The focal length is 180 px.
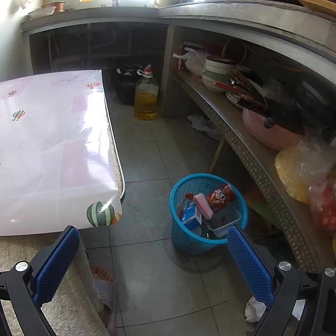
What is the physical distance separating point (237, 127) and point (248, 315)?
0.68 metres

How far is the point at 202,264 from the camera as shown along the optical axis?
0.60m

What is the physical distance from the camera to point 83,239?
60.0cm

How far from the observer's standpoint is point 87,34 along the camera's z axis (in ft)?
3.59

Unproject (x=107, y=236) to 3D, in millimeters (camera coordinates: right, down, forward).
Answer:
(-223, 254, 630)

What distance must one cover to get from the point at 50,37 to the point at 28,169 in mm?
1643

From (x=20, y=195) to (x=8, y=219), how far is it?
3.6 cm

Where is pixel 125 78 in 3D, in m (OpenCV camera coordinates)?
(-0.295, -0.652, 1.193)

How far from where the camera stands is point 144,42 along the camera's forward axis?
1262 mm

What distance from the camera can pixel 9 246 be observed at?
0.439ft

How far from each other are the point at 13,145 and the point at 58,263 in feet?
0.92

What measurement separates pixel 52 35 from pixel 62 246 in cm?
180.8

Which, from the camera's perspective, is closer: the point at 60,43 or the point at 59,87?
the point at 59,87

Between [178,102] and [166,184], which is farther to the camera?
[178,102]

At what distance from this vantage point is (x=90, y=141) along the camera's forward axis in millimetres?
266

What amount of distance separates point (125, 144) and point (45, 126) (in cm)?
73.3

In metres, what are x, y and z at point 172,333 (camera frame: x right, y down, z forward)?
(0.027, 0.526, 0.411)

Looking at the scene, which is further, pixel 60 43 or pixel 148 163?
pixel 60 43

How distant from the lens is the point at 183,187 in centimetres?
60.7

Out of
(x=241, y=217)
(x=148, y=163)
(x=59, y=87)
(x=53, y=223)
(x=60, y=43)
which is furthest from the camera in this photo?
(x=60, y=43)

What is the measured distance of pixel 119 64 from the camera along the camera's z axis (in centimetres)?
134.4

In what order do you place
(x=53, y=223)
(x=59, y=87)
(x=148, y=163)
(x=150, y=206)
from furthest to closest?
(x=148, y=163) > (x=150, y=206) > (x=59, y=87) > (x=53, y=223)

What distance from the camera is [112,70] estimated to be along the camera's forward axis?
135.4 centimetres
